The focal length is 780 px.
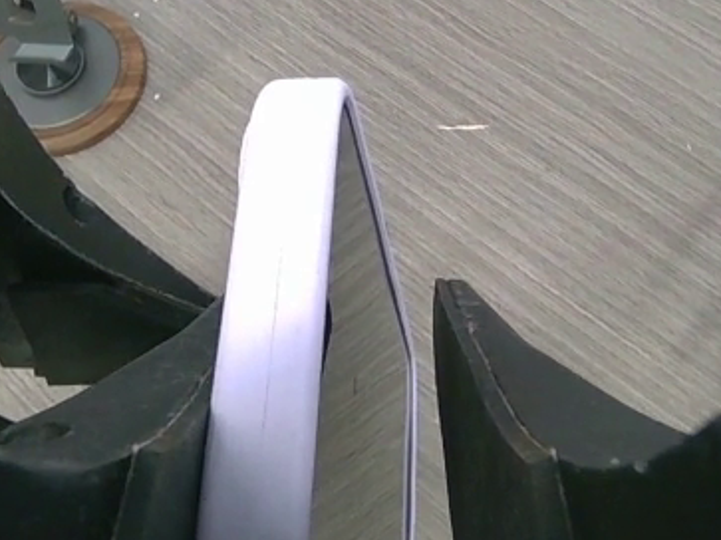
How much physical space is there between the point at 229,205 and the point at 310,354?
0.962 feet

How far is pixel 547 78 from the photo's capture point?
0.39m

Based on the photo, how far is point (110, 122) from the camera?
0.39 metres

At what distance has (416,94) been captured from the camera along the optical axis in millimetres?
394

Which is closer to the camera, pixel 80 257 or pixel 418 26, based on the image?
pixel 80 257

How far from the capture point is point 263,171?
104mm

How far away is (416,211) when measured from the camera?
37.2 centimetres

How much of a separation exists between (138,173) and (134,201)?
0.59 inches

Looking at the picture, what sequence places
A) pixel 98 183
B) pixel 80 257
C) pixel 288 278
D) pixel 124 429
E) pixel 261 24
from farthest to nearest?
1. pixel 261 24
2. pixel 98 183
3. pixel 80 257
4. pixel 288 278
5. pixel 124 429

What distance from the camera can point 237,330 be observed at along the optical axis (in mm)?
94

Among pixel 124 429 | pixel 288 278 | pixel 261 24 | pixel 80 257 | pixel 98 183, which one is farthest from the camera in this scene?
pixel 261 24

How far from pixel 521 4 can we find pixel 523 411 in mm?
370

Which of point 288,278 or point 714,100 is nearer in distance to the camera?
point 288,278

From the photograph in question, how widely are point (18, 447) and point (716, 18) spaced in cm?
42.6

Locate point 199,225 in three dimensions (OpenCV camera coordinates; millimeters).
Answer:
(-77, -22, 374)

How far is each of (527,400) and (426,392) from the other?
26.1 cm

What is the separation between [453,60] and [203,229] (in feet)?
0.51

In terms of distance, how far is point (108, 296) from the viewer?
0.16 metres

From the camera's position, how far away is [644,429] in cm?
7.7

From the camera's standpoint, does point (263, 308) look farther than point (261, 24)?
No

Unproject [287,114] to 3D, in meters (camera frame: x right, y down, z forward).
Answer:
(-0.010, -0.022, 0.109)

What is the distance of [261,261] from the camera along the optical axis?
9.9 cm

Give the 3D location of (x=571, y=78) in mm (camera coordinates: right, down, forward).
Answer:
(109, -99, 394)
